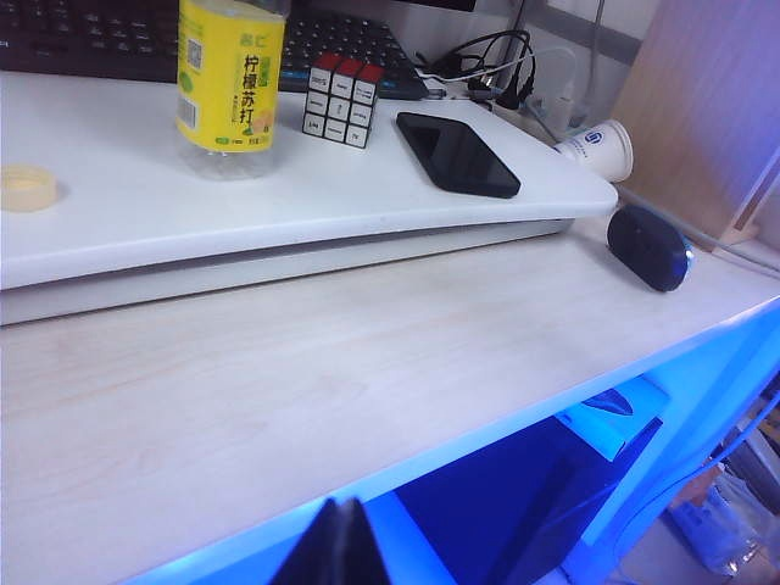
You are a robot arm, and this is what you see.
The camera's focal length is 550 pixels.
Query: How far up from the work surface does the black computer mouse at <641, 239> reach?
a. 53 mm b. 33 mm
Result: a. 53 mm
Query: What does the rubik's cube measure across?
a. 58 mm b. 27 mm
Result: a. 58 mm
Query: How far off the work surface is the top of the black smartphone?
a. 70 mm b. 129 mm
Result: a. 70 mm
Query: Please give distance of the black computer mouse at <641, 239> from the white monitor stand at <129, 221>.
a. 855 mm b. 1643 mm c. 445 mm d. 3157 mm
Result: c. 445 mm
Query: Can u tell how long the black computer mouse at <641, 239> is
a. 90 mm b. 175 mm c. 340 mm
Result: a. 90 mm
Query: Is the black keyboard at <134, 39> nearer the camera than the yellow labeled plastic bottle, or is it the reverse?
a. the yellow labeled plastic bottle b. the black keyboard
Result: a. the yellow labeled plastic bottle
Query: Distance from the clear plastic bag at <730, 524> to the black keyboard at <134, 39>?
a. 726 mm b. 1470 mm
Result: b. 1470 mm
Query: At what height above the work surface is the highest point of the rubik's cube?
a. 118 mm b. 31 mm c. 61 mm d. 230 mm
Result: a. 118 mm
